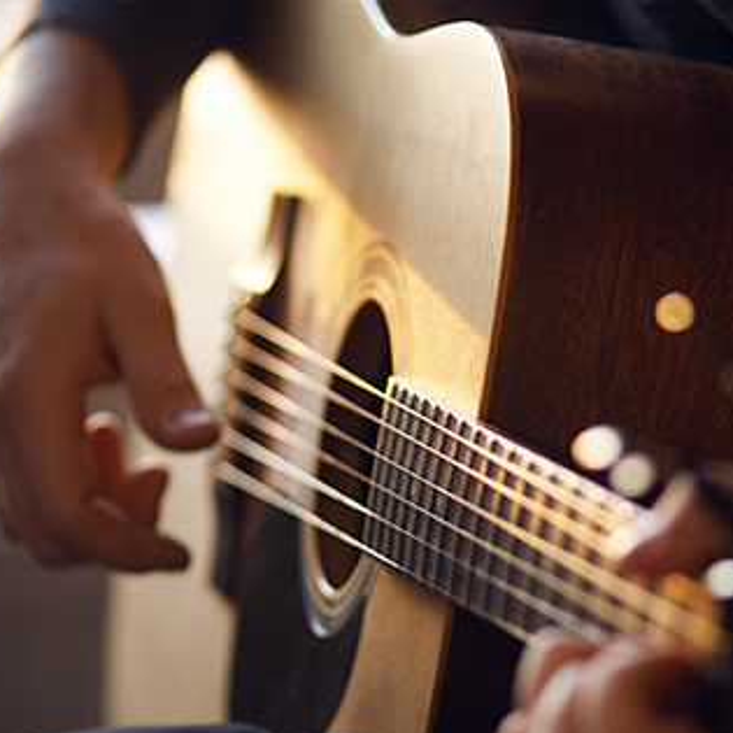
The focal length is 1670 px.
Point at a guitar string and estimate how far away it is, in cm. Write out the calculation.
Pixel: (554, 582)
Endpoints: (229, 433), (703, 620)
Size in pixels = √((703 − 229)² + (620 − 433)²) = 510 px
Actual size ≈ 35.6 cm
Distance from the camera = focal length × actual size ÷ size in pixels = 1670 × 35.6 ÷ 510 = 116.6 cm
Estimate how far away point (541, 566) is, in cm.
127.7
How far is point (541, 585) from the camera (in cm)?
127.6
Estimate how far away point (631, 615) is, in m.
1.18
